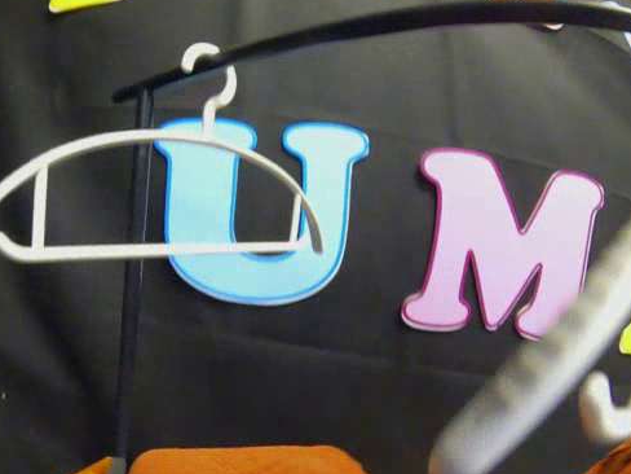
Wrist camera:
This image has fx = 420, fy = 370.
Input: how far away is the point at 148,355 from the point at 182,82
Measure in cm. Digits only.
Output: 50.2
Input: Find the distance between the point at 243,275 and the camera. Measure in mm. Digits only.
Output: 595
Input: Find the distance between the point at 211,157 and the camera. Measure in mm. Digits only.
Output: 584
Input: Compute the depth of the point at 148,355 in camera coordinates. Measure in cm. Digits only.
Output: 61.3
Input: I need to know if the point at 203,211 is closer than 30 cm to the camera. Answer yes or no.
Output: No.
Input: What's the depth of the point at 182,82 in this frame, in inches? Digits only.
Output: 12.9
